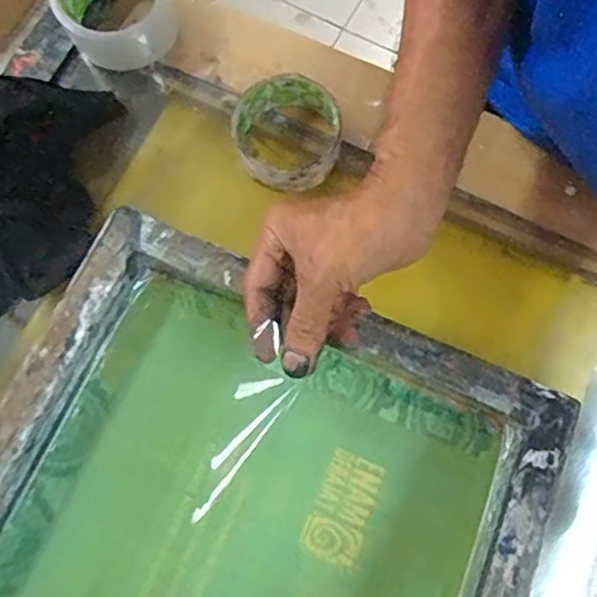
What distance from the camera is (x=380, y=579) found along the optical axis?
0.45m

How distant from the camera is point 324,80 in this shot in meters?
0.53

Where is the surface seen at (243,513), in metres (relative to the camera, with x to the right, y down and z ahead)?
(-0.034, 0.141, 0.465)

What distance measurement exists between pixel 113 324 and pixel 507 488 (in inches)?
11.66

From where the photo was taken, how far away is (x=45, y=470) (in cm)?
47.6

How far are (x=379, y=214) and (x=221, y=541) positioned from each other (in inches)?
9.79

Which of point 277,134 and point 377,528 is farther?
point 277,134

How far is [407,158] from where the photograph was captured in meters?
0.36

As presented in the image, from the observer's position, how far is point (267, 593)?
1.485 feet

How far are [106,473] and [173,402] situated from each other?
0.199ft

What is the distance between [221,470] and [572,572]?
252mm

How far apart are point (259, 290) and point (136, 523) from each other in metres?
0.18

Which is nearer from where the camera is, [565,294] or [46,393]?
[46,393]

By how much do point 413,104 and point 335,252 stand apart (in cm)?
9.8

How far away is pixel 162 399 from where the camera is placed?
0.48m

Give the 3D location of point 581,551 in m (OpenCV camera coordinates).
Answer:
(0.199, 0.174, 0.462)

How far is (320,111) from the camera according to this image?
516 millimetres

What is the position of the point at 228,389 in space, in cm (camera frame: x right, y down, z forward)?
(-4.7, 6.1, 48.0)

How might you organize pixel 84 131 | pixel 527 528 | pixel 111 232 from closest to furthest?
1. pixel 527 528
2. pixel 111 232
3. pixel 84 131

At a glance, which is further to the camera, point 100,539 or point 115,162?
point 115,162

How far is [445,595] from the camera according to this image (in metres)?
0.45

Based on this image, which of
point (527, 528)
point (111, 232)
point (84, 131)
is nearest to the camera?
point (527, 528)

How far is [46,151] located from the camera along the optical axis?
1.661 ft
